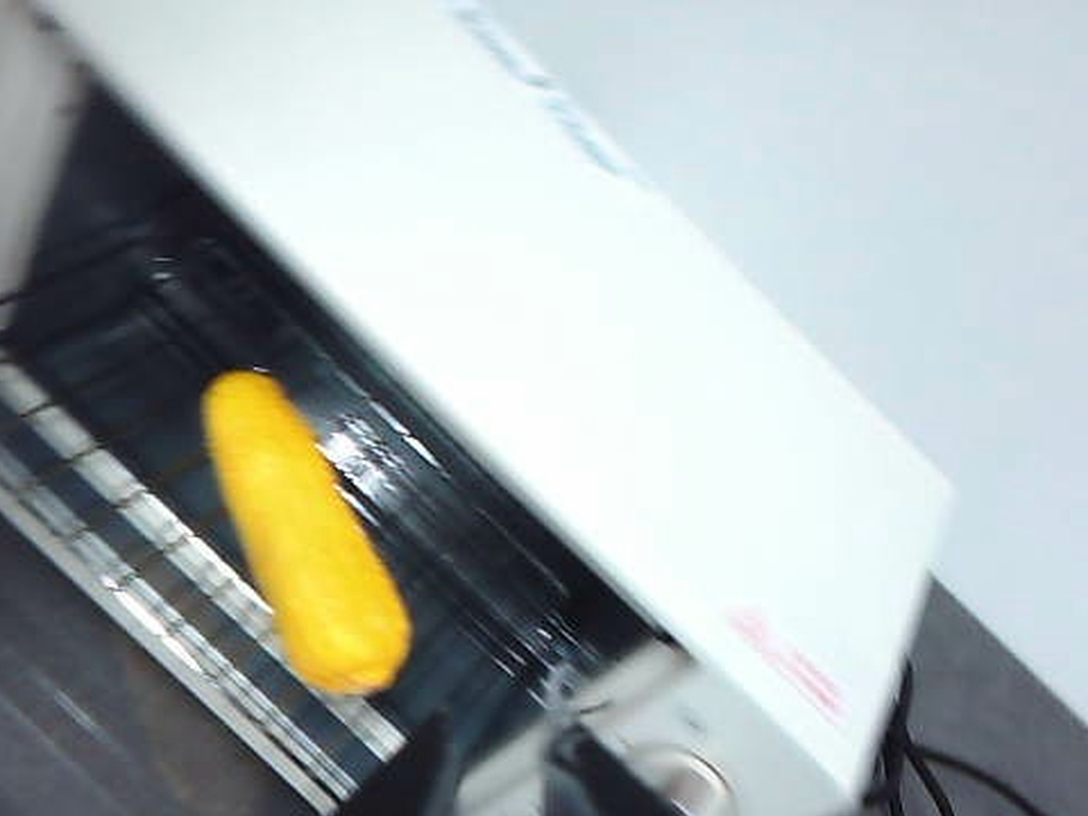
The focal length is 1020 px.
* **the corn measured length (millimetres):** 127
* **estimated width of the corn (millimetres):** 39
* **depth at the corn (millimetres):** 343
